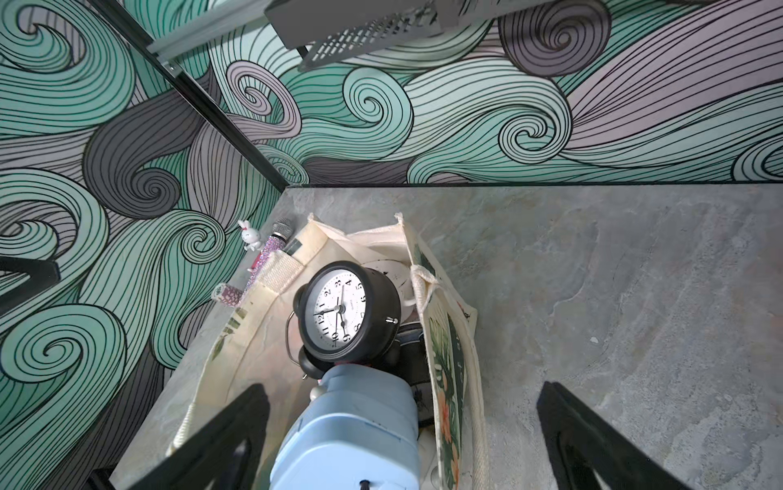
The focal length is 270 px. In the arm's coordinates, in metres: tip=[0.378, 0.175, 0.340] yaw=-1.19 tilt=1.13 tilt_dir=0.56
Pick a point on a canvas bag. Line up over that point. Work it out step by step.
Canvas bag: pixel (248, 356)
Where the gripper would land: (491, 445)
Gap right in the image ~ -0.207 m
Gap up in the image ~ 0.061 m
Image right, in the arm's axes = (cos(yaw), sin(yaw)) = (cos(-1.19), sin(-1.19)) = (0.372, -0.928)
Image up, in the arm's axes = (-sin(yaw), cos(yaw)) = (0.928, 0.372)
Move = gap right * image right + gap up * image up = -0.207 * (0.372, -0.928) + 0.061 * (0.928, 0.372) = (-0.020, 0.215) m
Target = tip + move = (0.378, 0.175) + (-0.020, 0.215) = (0.358, 0.390) m
Length of the move = sqrt((-0.020)**2 + 0.215**2) = 0.216 m
Lined up already (within 0.02 m)? 0.216 >= 0.02, so no
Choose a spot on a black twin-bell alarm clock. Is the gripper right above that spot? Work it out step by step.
Black twin-bell alarm clock: pixel (346, 305)
Where the gripper would land: (491, 445)
Gap right in the image ~ -0.085 m
Gap up in the image ~ 0.086 m
Image right, in the arm's axes = (cos(yaw), sin(yaw)) = (cos(-1.19), sin(-1.19)) = (0.372, -0.928)
Image up, in the arm's axes = (-sin(yaw), cos(yaw)) = (0.928, 0.372)
Move = gap right * image right + gap up * image up = -0.085 * (0.372, -0.928) + 0.086 * (0.928, 0.372) = (0.048, 0.111) m
Target = tip + move = (0.378, 0.175) + (0.048, 0.111) = (0.426, 0.286) m
Length of the move = sqrt(0.048**2 + 0.111**2) = 0.121 m
Lined up (within 0.02 m)? 0.121 >= 0.02, so no
